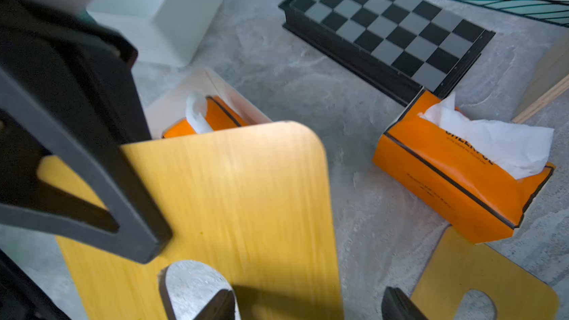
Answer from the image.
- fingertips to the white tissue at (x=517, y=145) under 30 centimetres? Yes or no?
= Yes
